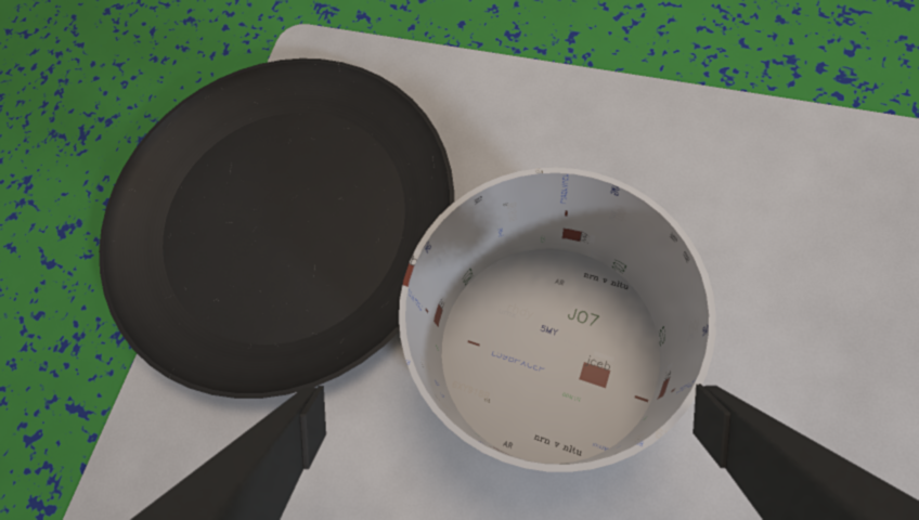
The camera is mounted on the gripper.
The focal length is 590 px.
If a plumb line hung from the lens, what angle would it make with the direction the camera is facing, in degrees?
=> ~21 degrees
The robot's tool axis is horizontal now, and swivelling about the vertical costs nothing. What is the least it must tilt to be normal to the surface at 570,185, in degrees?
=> ~0 degrees
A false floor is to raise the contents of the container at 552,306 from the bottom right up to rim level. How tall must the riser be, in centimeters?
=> ~7.0 centimetres
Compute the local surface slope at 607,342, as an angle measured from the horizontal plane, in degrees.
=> ~0 degrees
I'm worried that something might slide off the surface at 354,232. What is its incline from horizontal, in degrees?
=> ~0 degrees
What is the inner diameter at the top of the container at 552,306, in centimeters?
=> ~9.2 centimetres
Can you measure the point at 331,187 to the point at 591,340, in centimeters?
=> ~14.0 centimetres
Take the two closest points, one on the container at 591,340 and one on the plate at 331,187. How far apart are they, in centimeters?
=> ~0.7 centimetres
